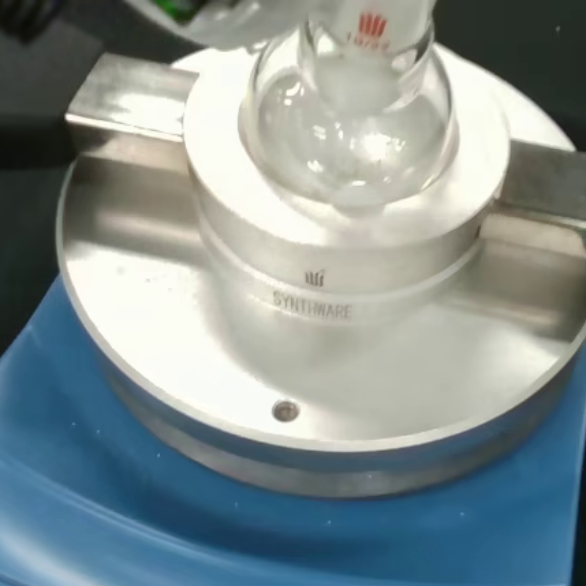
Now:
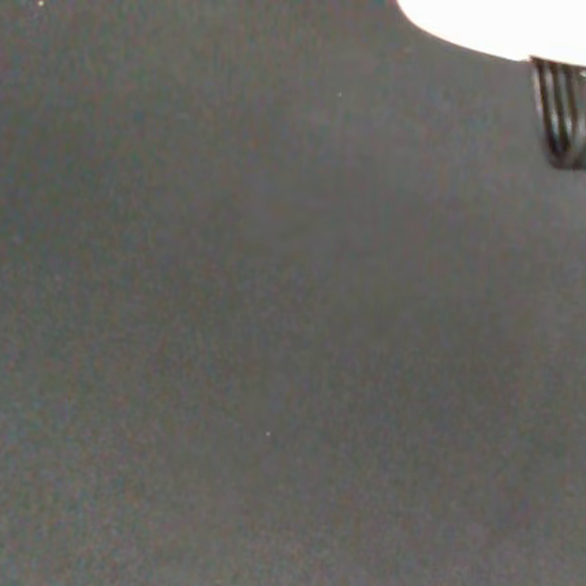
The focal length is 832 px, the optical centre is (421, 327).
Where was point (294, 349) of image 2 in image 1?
out of view
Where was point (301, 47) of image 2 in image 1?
out of view
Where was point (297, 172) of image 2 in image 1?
out of view
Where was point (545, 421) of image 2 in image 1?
out of view
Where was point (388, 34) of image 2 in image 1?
out of view
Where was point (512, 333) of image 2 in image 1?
out of view
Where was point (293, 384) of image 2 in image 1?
out of view
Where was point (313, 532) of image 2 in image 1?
out of view
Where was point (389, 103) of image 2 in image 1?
out of view
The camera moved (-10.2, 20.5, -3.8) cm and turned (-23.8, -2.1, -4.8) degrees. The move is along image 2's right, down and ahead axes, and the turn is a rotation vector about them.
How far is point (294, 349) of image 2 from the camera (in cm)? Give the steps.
Match in image 1: out of view, so can't triangulate
Depth ≈ 25.2 cm
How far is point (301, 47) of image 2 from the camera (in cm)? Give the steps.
Match in image 1: out of view, so can't triangulate
Depth ≈ 26.9 cm
